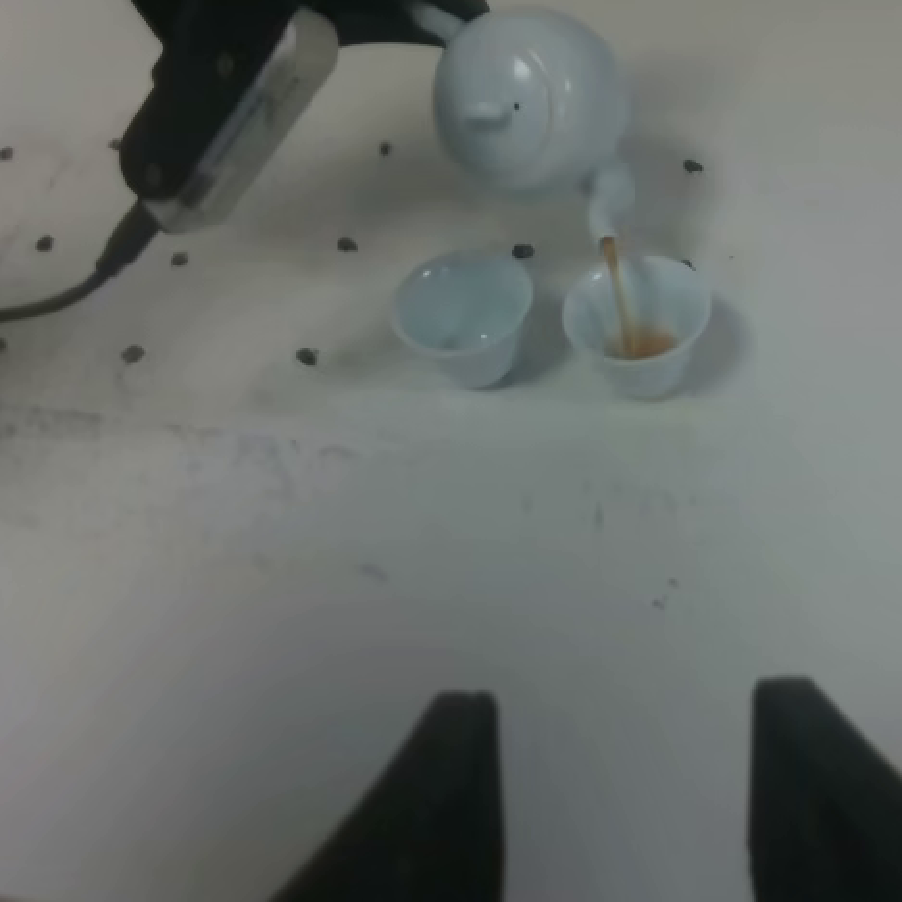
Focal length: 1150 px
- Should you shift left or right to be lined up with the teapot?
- From what I can see, left.
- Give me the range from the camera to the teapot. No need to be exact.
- 39 cm from the camera.
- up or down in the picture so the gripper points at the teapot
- Up, in the camera frame.
